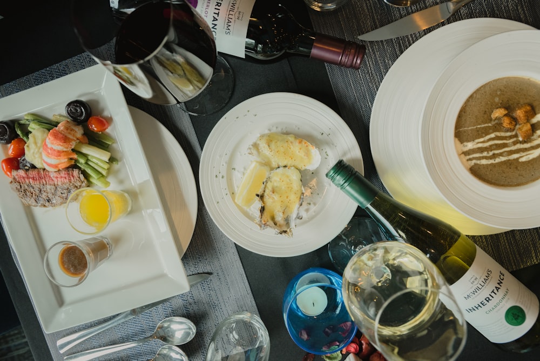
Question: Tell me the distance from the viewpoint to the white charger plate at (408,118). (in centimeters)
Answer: I'd say 56.6 cm.

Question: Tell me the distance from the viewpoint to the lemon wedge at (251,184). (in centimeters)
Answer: I'd say 60.3 cm.

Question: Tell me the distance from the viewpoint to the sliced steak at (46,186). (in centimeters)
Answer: I'd say 62.2 cm.

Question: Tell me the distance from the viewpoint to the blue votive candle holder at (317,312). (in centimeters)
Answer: I'd say 61.5 cm.

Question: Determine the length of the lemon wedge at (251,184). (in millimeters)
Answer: 57 mm end to end.

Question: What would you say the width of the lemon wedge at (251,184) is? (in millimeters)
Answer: Around 27 mm across.

